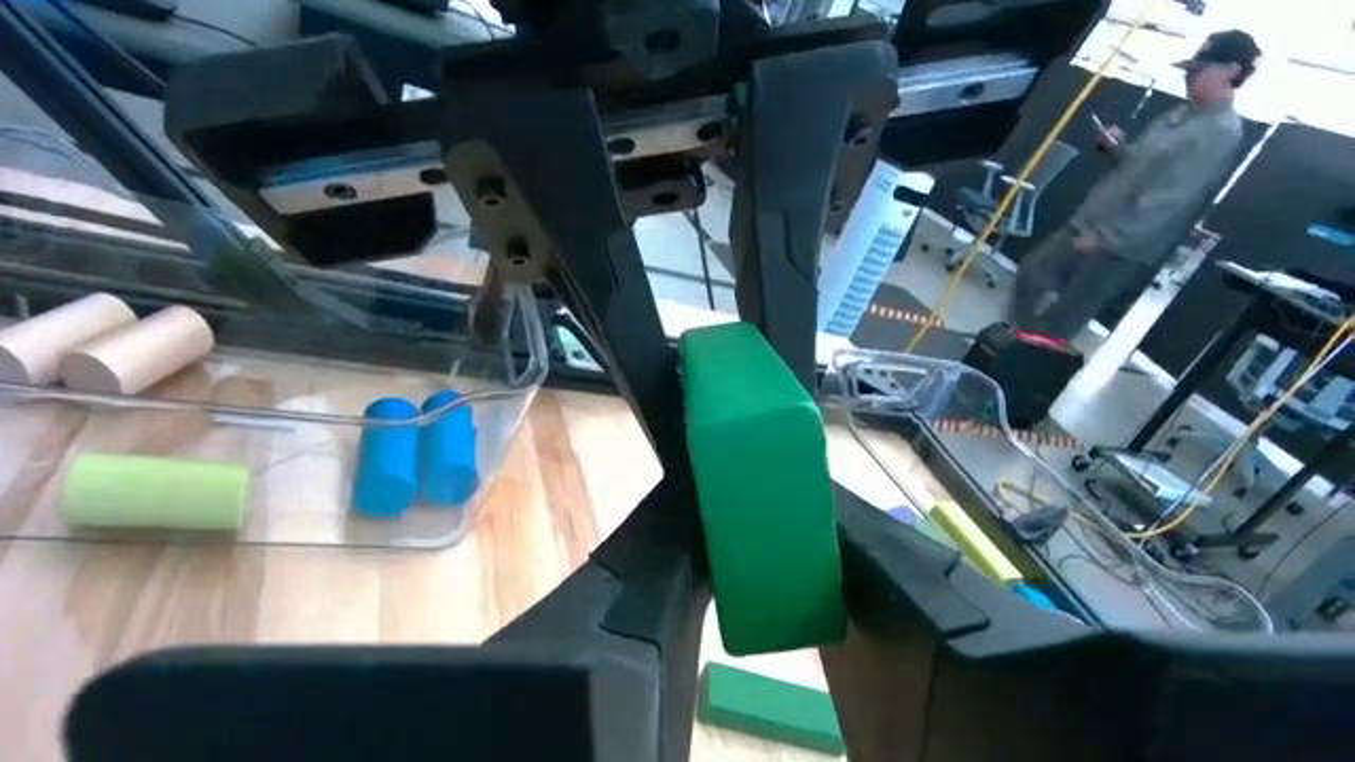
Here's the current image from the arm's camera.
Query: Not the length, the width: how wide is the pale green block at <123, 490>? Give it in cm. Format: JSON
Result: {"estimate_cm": 2.8}
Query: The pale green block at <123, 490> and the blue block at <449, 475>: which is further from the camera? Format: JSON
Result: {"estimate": "blue block"}
